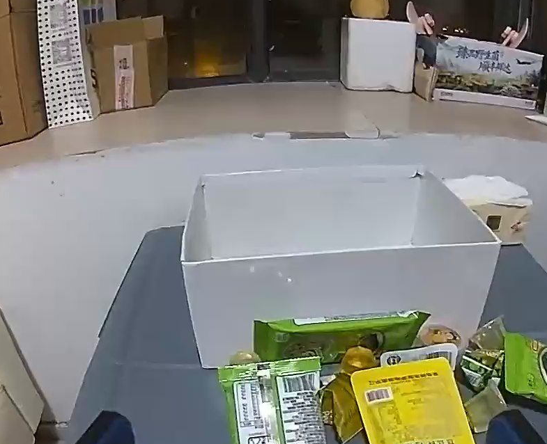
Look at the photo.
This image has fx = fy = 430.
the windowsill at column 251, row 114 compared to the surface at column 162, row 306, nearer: The surface at column 162, row 306.
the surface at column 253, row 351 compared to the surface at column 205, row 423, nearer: The surface at column 205, row 423.
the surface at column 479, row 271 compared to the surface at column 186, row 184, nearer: The surface at column 479, row 271.
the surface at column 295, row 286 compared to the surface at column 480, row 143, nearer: The surface at column 295, row 286.
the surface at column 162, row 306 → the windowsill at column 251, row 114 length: 43 centimetres.
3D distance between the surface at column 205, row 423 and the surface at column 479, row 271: 28 centimetres.
